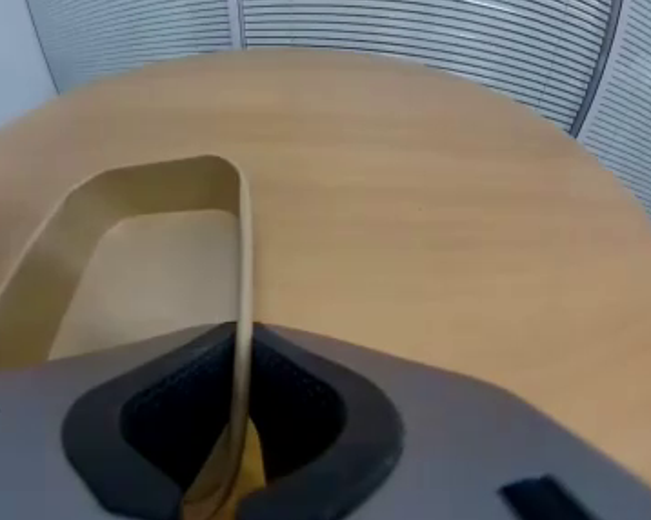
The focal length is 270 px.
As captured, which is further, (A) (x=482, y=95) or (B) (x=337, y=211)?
(A) (x=482, y=95)

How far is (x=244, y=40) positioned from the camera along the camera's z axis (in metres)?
0.632

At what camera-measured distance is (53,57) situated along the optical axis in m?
0.635

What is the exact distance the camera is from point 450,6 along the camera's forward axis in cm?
51.4

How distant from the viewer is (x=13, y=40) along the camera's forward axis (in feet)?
1.463

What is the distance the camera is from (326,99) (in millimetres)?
342

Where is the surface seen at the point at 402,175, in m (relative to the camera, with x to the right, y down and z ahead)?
(0.072, -0.073, 0.245)

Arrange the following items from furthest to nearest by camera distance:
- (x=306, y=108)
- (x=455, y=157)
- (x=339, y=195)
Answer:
(x=306, y=108) > (x=455, y=157) > (x=339, y=195)

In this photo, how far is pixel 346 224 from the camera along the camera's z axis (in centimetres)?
20.1

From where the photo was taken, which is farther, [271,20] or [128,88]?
[271,20]

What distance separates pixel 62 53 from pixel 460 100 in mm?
1544

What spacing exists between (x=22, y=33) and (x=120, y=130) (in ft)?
4.474

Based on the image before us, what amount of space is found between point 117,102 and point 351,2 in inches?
25.17

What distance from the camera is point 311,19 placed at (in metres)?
0.576

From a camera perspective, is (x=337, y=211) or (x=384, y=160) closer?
(x=337, y=211)

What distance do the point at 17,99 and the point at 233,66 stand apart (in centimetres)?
132.1

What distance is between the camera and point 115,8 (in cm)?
51.0

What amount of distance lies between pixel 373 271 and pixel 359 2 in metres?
0.749

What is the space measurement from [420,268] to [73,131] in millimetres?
460

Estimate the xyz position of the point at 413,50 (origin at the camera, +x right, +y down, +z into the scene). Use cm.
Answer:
(27.4, -54.3, 62.0)

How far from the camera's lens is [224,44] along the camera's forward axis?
644 millimetres

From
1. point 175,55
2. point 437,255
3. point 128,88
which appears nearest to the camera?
point 437,255

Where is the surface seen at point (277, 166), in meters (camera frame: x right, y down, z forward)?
(-0.042, -0.084, 0.236)
